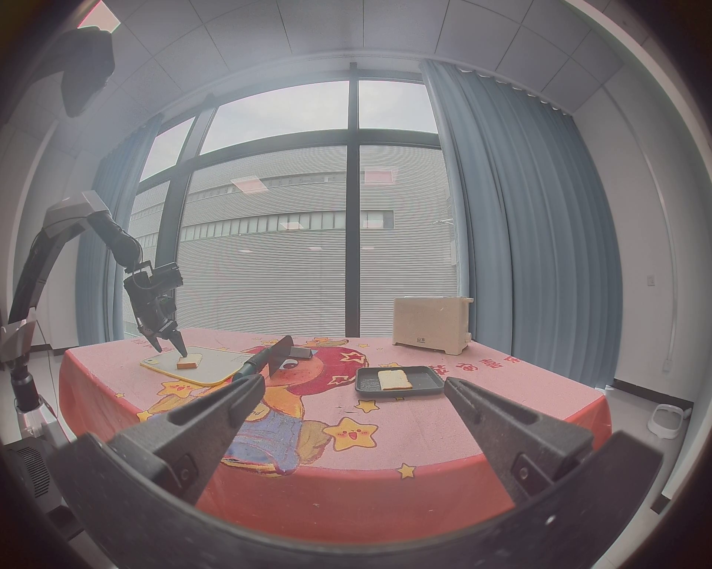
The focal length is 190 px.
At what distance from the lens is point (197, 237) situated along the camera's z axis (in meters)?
1.206

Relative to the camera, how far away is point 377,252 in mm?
1047

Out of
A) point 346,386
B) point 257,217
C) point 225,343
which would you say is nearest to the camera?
point 346,386

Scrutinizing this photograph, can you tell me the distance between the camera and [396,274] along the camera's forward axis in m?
1.041

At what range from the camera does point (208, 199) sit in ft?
3.947

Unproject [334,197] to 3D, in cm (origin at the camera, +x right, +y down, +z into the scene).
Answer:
(-11.7, -51.8, 108.3)

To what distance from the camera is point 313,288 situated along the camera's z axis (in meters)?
1.084

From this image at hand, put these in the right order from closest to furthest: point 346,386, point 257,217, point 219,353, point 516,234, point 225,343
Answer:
point 346,386, point 219,353, point 225,343, point 516,234, point 257,217

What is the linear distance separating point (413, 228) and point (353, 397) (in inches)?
37.95

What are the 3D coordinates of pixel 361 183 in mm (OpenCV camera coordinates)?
(38, -599, 1060)

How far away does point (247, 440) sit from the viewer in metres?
0.168

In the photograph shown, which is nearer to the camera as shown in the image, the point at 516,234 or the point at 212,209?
the point at 516,234

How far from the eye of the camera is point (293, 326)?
1.086 metres

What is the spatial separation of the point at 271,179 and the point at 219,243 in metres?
0.573

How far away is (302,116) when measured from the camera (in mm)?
1154

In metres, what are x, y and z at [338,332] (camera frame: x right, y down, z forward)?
(-0.091, 0.264, 1.057)

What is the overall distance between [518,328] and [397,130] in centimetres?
141.3

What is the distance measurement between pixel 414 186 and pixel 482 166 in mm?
403

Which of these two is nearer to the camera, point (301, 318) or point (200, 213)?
point (301, 318)

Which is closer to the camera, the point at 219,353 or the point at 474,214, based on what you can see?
the point at 219,353

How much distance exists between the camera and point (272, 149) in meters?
1.132

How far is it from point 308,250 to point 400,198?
0.613m

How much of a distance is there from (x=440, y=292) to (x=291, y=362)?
874 mm
